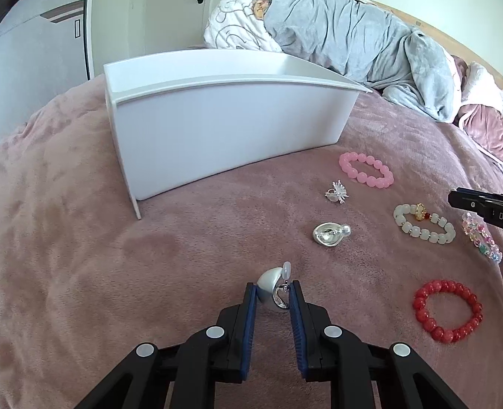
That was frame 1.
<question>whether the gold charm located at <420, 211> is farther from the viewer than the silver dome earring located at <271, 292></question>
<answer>Yes.</answer>
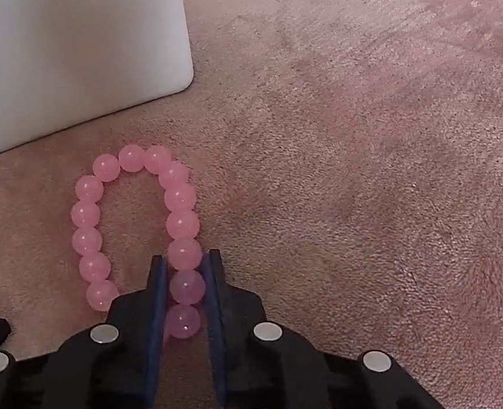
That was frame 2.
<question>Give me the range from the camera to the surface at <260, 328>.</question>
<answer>8.3 cm.</answer>
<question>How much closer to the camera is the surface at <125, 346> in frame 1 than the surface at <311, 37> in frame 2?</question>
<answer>7.9 cm.</answer>
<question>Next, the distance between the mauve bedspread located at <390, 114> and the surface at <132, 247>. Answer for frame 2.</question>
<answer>11.8 cm.</answer>
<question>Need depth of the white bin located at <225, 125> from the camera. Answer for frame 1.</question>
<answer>17.9 cm.</answer>
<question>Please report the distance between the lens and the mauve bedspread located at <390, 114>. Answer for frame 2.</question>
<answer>14.2 cm.</answer>
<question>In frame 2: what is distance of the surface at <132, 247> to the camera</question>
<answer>12.4 cm.</answer>
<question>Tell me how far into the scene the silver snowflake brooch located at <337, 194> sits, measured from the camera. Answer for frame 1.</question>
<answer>19.5 cm.</answer>
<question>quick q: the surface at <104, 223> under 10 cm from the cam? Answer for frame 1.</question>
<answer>No.</answer>
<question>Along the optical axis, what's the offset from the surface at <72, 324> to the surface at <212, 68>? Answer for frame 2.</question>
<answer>6.4 cm.</answer>
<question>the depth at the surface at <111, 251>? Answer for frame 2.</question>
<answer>12.3 cm.</answer>
